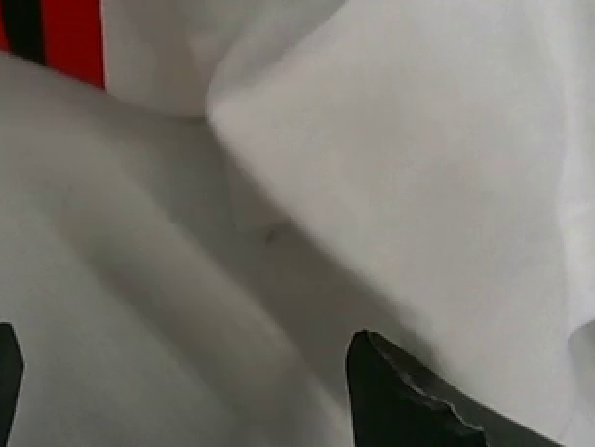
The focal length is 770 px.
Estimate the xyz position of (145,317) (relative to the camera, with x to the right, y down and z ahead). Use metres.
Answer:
(-0.035, 0.022, 0.174)

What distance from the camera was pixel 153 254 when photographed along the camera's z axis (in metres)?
0.176

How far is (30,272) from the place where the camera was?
0.171m

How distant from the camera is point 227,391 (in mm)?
174

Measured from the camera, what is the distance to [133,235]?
176 mm

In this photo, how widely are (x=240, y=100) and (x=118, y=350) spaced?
6.9 centimetres

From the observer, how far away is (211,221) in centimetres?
17.9

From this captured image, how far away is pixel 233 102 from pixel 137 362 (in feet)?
0.225

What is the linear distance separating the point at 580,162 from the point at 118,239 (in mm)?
100

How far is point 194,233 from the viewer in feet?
0.583

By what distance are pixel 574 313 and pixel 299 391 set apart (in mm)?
61

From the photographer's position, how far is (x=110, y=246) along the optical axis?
175 mm

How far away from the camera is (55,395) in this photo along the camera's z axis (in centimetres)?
16.8

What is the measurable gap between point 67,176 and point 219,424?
0.068 meters

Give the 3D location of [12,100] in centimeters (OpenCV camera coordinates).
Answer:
(-6.7, -2.9, 17.6)

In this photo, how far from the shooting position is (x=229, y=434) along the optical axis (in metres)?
0.172

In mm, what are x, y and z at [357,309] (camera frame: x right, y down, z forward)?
(14, 20, 180)

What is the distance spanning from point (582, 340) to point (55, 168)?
0.130 meters
